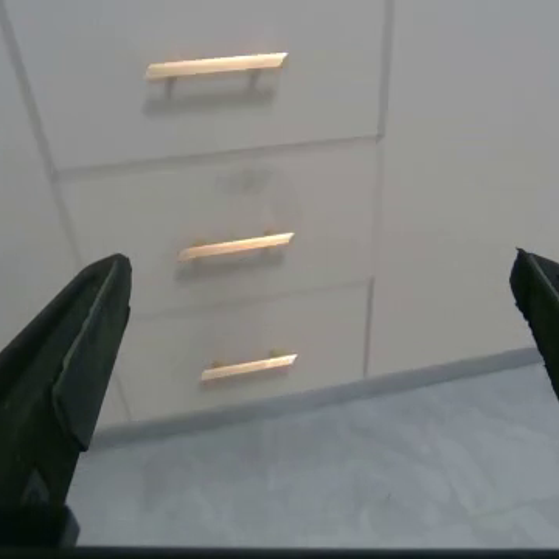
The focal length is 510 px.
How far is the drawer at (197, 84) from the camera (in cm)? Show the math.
Physical size: about 42.2 cm
Edges: (30, 84), (379, 84)
Size in the image = 379 - 30 = 349 px
Depth = focal length * physical size / size in the image = 510 * 42.2 / 349 = 61.7 cm
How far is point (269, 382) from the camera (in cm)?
95.2
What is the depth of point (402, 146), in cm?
72.8
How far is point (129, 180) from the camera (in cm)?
65.6
